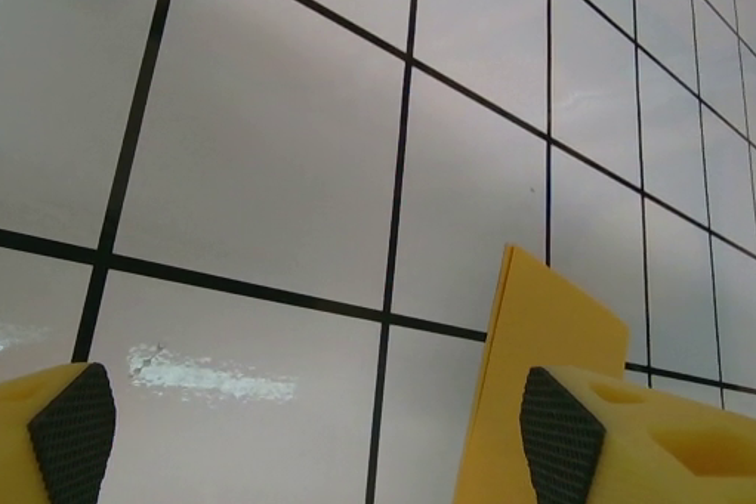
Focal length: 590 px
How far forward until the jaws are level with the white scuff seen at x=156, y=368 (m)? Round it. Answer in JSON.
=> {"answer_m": 0.04}
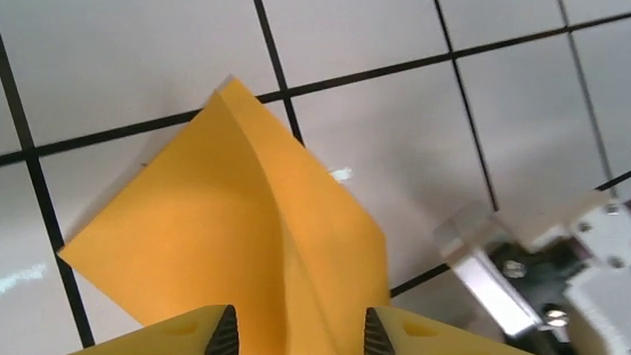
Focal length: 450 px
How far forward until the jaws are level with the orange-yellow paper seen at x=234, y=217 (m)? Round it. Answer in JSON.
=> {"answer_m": 0.08}
